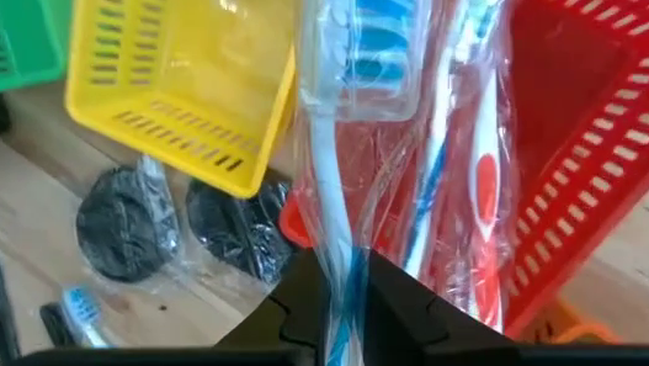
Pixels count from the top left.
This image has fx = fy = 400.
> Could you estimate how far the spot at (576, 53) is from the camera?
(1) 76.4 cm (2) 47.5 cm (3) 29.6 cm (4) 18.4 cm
(4) 18.4 cm
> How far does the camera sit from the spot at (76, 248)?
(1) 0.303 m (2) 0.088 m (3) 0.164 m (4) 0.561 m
(1) 0.303 m
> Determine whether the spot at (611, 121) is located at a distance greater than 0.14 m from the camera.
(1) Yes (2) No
(1) Yes
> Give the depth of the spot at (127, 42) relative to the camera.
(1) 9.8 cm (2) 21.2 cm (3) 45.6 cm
(2) 21.2 cm
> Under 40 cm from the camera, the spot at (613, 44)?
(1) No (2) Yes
(2) Yes
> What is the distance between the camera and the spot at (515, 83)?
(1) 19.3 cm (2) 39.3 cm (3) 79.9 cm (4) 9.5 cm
(1) 19.3 cm
